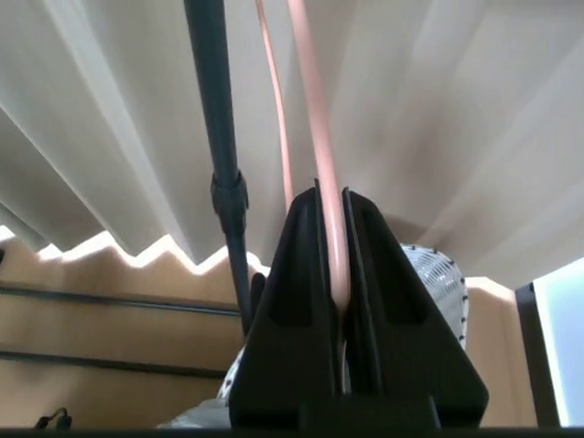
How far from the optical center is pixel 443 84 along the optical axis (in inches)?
22.49

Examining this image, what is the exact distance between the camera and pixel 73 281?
1.016 m

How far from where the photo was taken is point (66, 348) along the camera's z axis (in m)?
0.960

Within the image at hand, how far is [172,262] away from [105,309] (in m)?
0.197

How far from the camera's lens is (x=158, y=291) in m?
1.027

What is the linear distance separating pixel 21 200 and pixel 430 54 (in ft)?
2.798

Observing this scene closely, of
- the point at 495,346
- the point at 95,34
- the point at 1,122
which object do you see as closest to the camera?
the point at 95,34

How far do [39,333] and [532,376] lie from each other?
1.264 meters

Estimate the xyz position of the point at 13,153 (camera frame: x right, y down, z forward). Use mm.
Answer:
(-502, -117, 721)

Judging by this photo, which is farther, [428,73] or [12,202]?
[12,202]

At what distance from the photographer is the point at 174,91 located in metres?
0.592

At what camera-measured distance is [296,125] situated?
635 millimetres

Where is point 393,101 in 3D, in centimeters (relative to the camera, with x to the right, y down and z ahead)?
(16.0, -18.4, 61.7)

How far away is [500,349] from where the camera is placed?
41.93 inches

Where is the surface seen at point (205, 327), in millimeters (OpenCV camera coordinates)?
(-219, 277, 1006)

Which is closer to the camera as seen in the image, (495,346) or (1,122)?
(1,122)

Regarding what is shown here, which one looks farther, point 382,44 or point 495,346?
point 495,346

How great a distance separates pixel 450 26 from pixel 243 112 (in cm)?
31.4

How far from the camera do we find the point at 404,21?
49.3 cm

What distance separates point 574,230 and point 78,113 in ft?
3.227

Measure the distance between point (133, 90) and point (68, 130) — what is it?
6.22 inches

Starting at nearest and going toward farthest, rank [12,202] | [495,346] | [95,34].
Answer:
[95,34] < [12,202] < [495,346]

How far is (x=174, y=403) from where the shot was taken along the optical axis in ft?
3.059
